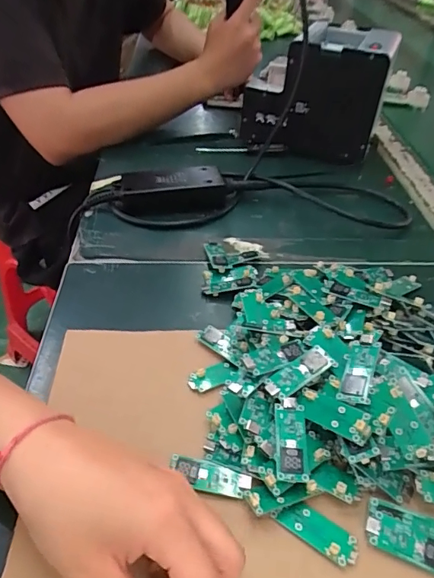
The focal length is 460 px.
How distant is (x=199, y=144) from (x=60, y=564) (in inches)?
21.16

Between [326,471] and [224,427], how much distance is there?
0.07 metres

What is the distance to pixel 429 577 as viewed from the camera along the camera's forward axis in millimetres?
251

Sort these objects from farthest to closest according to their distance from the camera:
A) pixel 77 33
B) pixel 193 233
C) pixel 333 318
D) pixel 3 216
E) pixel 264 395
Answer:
pixel 3 216, pixel 77 33, pixel 193 233, pixel 333 318, pixel 264 395

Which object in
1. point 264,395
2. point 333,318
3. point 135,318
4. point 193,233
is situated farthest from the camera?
point 193,233

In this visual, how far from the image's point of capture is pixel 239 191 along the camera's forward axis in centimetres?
53.6

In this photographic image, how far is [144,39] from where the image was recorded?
2.929 feet

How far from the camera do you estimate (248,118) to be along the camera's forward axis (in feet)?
2.01

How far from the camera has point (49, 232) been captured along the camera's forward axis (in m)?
0.79

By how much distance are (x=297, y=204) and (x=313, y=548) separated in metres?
0.36

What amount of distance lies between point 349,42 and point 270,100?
0.11m

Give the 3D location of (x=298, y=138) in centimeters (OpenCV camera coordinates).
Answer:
(10.9, -20.2, 61.2)

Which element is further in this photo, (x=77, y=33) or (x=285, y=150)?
(x=77, y=33)

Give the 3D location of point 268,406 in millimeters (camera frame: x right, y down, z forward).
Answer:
(34, 79, 306)

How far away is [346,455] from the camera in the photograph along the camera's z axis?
0.919 feet

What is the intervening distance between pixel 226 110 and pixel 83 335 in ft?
1.62

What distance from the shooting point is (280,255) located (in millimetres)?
467

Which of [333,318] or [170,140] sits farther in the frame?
[170,140]

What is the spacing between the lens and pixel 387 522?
0.27m

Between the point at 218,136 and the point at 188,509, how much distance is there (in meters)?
0.54

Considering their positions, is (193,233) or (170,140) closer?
(193,233)

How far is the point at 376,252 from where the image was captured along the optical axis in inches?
18.94

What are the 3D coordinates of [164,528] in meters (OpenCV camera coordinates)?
(-0.023, 0.105, 0.200)
